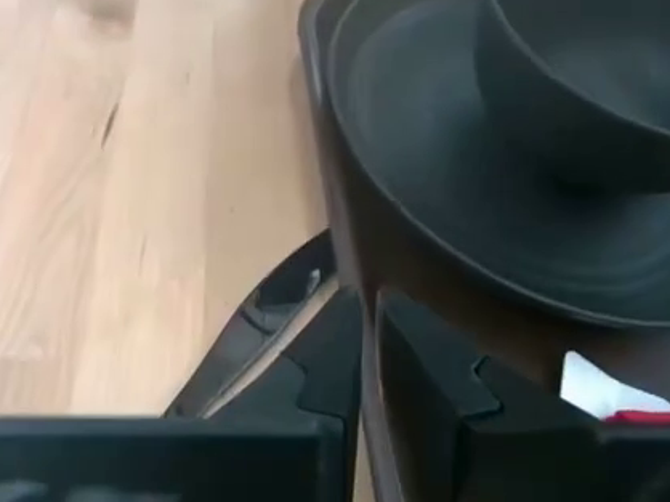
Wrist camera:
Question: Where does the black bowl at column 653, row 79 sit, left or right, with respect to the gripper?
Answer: right

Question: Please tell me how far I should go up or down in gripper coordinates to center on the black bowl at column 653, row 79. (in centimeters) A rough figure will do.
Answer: up: 3

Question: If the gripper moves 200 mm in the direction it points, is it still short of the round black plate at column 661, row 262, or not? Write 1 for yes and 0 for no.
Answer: 0

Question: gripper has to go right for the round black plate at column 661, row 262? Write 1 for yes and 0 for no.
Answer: 1

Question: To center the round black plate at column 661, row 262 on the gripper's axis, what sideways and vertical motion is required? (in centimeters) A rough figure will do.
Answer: right: 15, down: 5

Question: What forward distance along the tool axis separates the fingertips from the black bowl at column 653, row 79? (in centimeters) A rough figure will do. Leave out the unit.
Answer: 19

